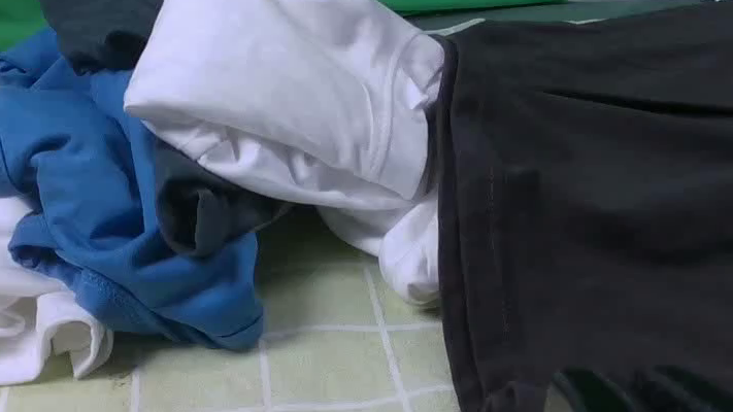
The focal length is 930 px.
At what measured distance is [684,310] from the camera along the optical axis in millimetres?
368

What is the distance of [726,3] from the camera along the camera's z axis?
0.637 metres

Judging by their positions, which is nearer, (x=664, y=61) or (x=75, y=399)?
(x=75, y=399)

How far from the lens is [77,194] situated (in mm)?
323

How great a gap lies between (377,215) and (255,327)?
72 millimetres

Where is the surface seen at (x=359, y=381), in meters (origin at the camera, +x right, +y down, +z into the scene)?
(-0.003, 0.063, 0.334)

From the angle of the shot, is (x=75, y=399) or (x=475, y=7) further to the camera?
(x=475, y=7)

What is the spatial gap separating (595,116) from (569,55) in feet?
0.318

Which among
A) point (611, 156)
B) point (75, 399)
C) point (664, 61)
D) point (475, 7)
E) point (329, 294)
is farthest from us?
point (475, 7)

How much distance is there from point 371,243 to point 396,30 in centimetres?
10.0

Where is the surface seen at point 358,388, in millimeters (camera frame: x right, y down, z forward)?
(-3, 65, 331)

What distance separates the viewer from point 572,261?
0.391 meters

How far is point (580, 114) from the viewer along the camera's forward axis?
18.94 inches

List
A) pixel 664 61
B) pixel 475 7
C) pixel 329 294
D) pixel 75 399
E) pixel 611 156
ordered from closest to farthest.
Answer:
pixel 75 399 → pixel 329 294 → pixel 611 156 → pixel 664 61 → pixel 475 7

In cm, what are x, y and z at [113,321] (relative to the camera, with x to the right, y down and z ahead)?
(-9.0, 4.2, 32.5)

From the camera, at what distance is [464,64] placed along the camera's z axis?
0.422m

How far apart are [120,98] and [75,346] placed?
100mm

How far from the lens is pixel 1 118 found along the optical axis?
33.7 centimetres

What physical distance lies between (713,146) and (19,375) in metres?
0.325

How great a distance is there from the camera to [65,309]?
32.0cm

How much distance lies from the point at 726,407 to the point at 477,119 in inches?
11.86

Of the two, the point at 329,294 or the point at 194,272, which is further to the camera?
the point at 329,294

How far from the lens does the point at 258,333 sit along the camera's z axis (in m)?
0.345
